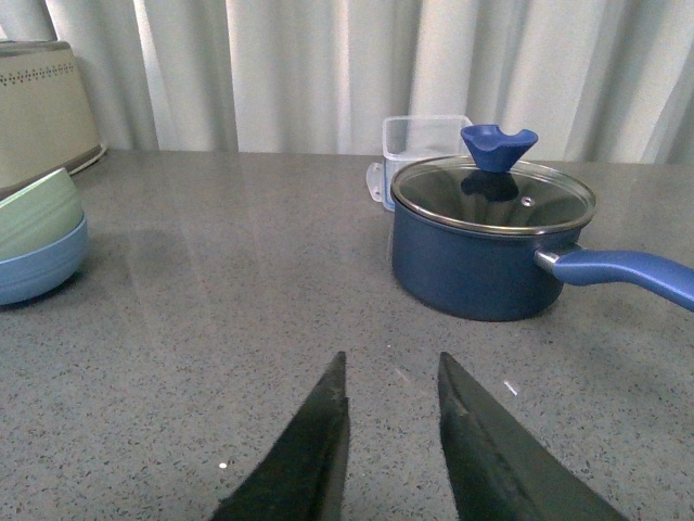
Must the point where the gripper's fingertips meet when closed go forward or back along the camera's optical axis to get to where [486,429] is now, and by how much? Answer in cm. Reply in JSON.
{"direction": "back", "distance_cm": 2.7}

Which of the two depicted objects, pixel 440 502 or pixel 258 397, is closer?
pixel 440 502

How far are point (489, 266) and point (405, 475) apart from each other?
16.5cm

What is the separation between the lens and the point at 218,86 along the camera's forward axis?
2.501 feet

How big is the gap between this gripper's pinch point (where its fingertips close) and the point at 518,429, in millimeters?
35

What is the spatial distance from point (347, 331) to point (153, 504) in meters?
0.177

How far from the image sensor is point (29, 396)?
0.964 feet

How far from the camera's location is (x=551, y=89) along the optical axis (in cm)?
68.3

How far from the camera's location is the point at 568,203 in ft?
1.144

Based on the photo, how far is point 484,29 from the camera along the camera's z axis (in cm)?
66.2

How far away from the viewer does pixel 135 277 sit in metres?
0.423

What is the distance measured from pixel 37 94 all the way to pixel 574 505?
78.3cm

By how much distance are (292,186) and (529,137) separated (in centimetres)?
36.8

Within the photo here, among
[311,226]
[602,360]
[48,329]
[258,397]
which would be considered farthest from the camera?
[311,226]

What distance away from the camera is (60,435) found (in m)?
0.267

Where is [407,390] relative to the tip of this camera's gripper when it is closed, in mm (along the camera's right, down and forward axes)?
(33, 63, 198)

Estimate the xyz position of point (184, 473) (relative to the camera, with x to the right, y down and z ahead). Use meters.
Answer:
(-0.094, 0.120, 0.246)

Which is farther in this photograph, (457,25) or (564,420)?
(457,25)

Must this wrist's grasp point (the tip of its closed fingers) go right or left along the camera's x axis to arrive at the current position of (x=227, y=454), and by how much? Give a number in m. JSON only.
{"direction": "left", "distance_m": 0.080}

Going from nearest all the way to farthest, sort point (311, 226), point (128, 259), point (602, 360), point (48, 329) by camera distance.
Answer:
point (602, 360), point (48, 329), point (128, 259), point (311, 226)

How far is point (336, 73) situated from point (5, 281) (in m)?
0.553

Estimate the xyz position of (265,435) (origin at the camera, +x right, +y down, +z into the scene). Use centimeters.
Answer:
(-5.1, 10.5, 26.7)

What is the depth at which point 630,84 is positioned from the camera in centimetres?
70.1

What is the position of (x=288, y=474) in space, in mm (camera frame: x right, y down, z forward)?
(-9, 31, 64)

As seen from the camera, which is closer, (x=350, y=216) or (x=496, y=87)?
(x=350, y=216)

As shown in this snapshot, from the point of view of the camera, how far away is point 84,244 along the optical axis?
0.404m

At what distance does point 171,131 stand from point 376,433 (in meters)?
0.708
